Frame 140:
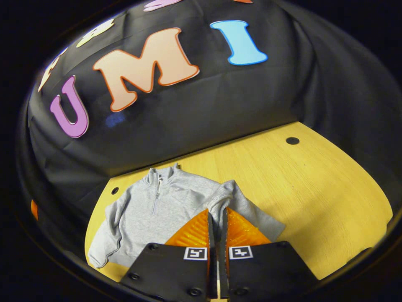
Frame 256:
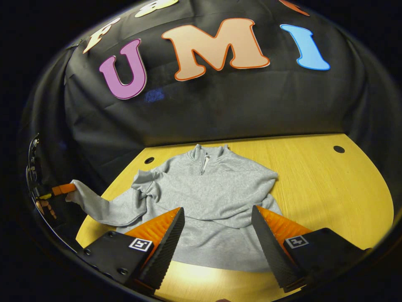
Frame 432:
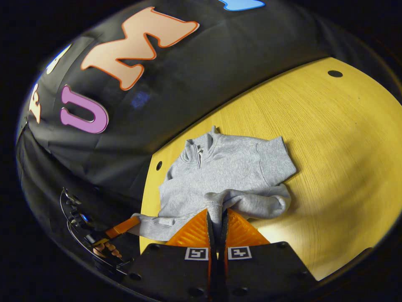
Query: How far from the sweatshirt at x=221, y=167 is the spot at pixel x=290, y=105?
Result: 10.8 inches
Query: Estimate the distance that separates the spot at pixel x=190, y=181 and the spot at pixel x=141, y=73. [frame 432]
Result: 16.2 inches
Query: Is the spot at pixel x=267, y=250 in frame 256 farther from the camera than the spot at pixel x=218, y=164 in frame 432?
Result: No
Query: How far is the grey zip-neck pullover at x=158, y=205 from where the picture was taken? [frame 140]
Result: 15.7 inches
